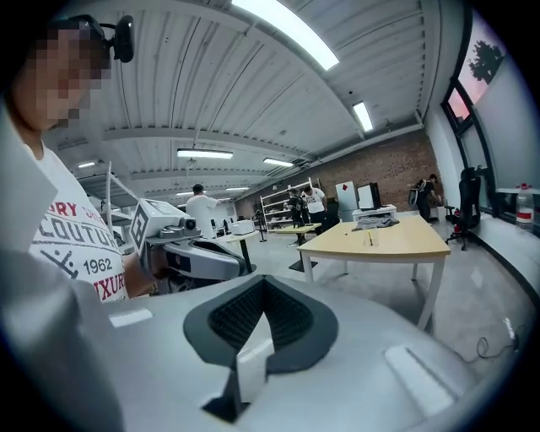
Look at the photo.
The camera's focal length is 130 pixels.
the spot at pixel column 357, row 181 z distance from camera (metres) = 3.69
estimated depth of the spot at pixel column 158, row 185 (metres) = 3.95
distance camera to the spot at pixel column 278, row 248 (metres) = 3.72
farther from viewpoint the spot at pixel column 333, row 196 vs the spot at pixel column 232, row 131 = spot at pixel column 333, row 196
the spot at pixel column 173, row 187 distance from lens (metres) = 4.69
